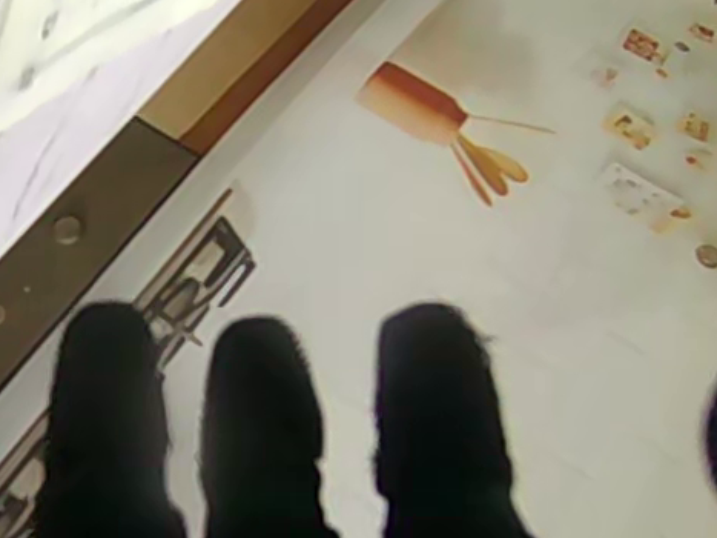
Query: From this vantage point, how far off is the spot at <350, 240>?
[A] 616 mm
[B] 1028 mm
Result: A
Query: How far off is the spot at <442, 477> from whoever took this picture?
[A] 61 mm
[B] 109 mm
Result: B
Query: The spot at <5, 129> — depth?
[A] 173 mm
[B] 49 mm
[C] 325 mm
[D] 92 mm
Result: C
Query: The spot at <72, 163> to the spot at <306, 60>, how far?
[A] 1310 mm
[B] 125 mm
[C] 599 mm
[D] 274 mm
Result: D
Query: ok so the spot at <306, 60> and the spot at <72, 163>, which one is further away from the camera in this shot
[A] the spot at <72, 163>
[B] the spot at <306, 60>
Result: B
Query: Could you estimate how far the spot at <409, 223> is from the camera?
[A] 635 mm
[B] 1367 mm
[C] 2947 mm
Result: A
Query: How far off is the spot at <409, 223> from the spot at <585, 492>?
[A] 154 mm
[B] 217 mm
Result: B
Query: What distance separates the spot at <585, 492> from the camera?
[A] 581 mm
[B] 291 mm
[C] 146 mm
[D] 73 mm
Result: A
